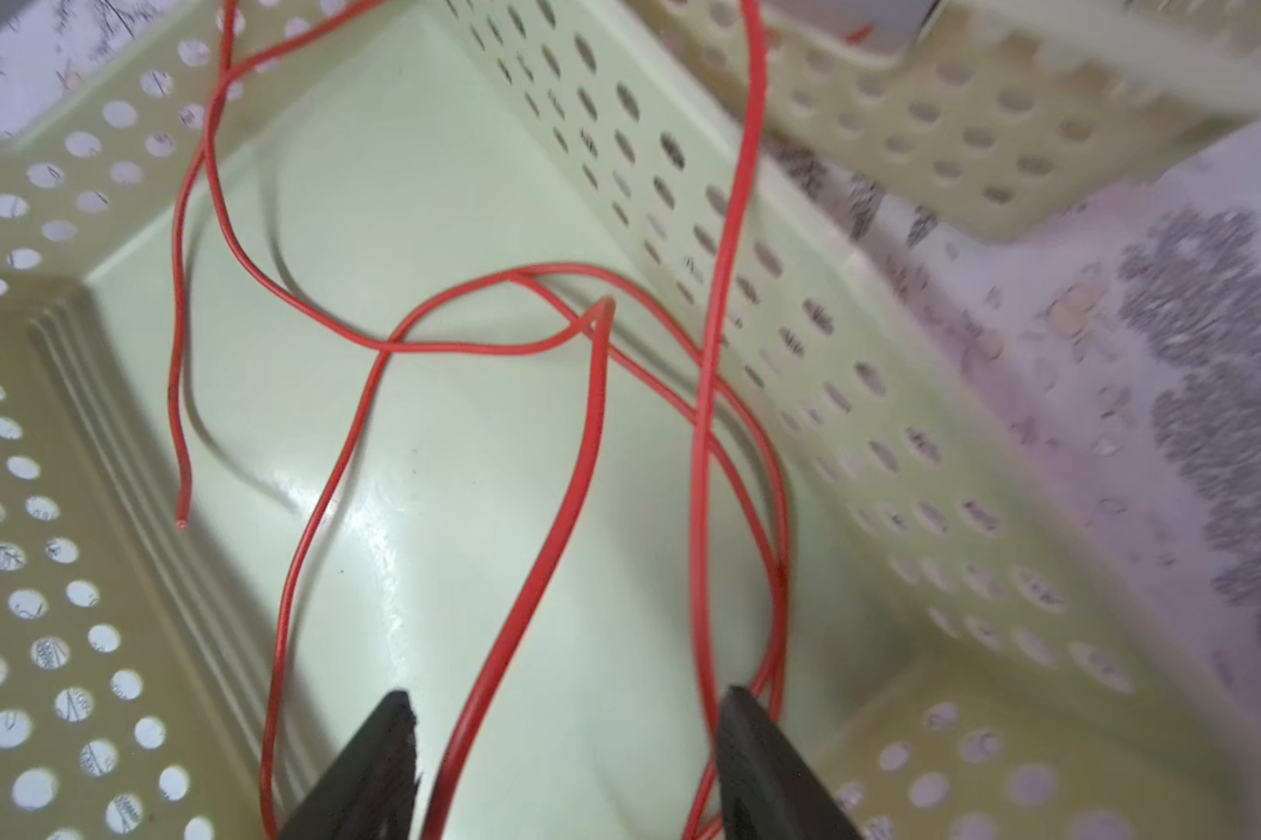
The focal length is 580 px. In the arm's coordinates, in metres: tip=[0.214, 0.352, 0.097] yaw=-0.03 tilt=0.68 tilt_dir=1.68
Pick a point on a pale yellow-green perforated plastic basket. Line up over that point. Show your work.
Pale yellow-green perforated plastic basket: pixel (16, 647)
Going straight down, the gripper lands at: (590, 633)
Gap right in the picture ≈ -0.145 m
Gap up in the picture ≈ 0.002 m
Picture right, in the arm's axes = (cos(yaw), sin(yaw)) = (cos(-0.03), sin(-0.03)) = (1.000, -0.030)
Picture up, in the arm's axes = (-sin(yaw), cos(yaw)) = (0.030, 1.000)
Move = gap right × picture right + gap up × picture up = -0.145 × (1.000, -0.030) + 0.002 × (0.030, 1.000) = (-0.145, 0.006) m
New position = tip + move = (0.214, 0.352) + (-0.145, 0.006) = (0.069, 0.358) m
Distance to move = √((-0.145)² + 0.006²) = 0.145 m
Already lined up (within 0.02 m)? 0.145 ≥ 0.02, so no
